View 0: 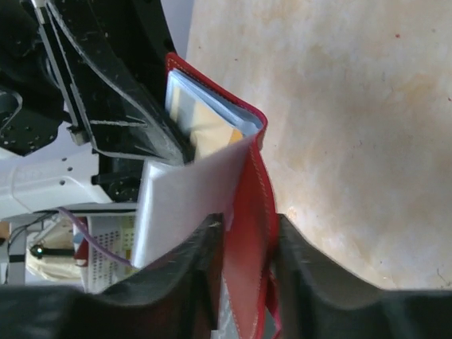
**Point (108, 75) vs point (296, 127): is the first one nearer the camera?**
yes

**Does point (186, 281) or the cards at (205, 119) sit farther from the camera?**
the cards at (205, 119)

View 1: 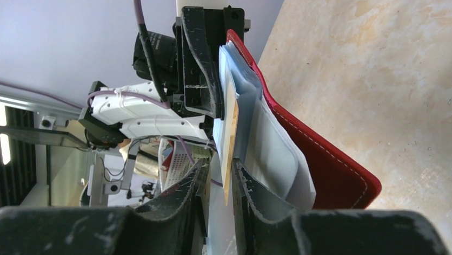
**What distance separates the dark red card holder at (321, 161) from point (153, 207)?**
9.6 cm

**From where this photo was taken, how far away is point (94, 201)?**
63.8 cm

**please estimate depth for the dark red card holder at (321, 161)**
13.1 cm

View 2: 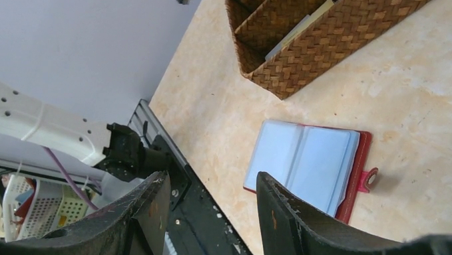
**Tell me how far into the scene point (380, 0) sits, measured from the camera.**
29.1 cm

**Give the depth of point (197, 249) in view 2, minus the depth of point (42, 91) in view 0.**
11.9 cm

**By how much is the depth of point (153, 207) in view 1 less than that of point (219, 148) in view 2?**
41.2 cm

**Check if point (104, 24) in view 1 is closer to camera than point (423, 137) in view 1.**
no

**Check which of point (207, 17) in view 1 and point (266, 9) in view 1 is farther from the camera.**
point (266, 9) in view 1

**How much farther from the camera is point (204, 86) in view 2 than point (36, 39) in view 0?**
31.3 cm

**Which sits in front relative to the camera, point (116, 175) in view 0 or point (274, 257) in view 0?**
point (274, 257) in view 0

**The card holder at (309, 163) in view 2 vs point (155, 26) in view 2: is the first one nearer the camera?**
yes

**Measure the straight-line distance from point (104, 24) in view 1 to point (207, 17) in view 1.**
54.8 cm

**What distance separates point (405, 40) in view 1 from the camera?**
27.1 cm

